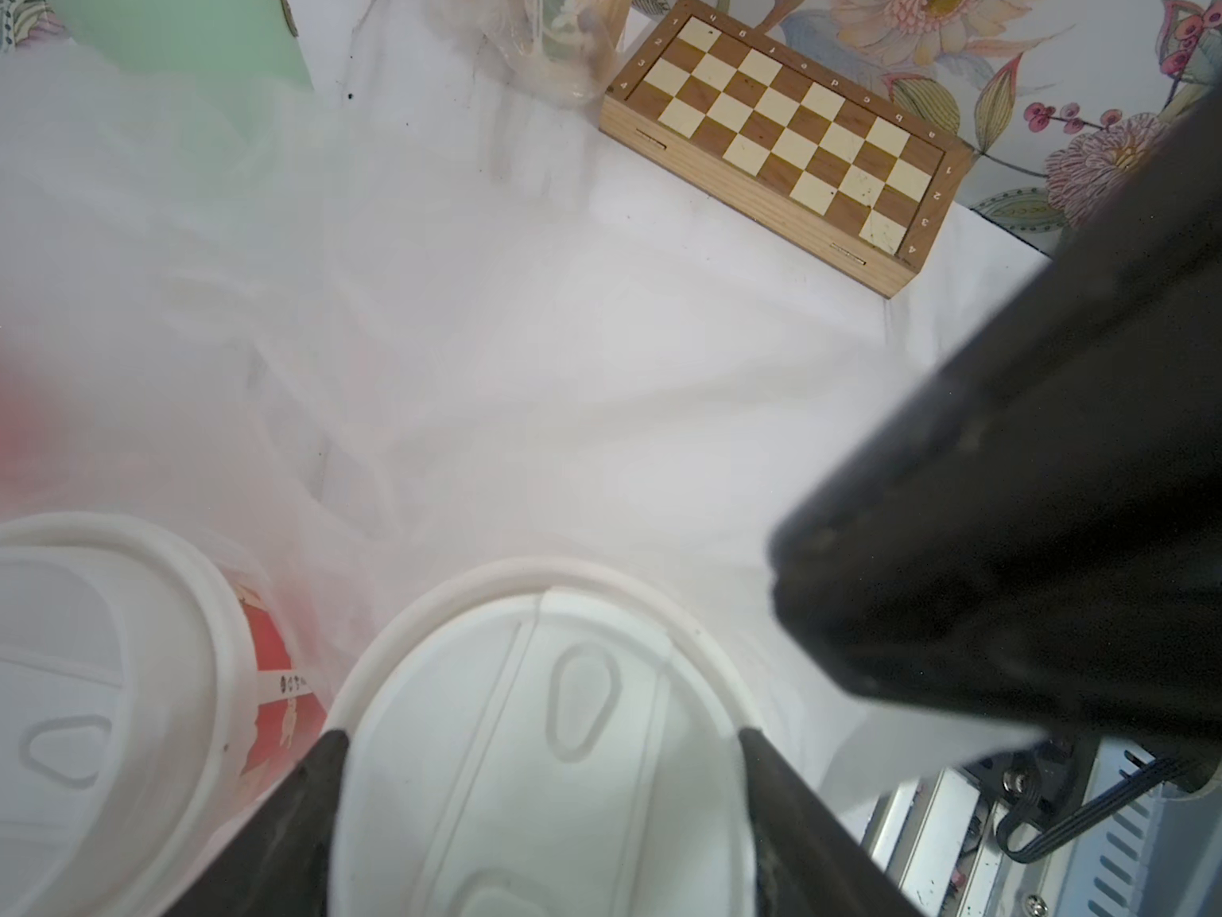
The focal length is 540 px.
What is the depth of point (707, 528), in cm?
31.4
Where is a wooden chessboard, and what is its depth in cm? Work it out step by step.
Location: (777, 135)
Opposite edges: (638, 52), (939, 227)
Span in the image = √((939 − 638)² + (227 − 52)²) = 348 px
Physical span ≈ 23.9 cm
Distance = focal length × physical span ÷ span in the image = 540 × 23.9 ÷ 348 = 37.1 cm
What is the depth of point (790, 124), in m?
0.38
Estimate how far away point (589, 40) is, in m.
0.37
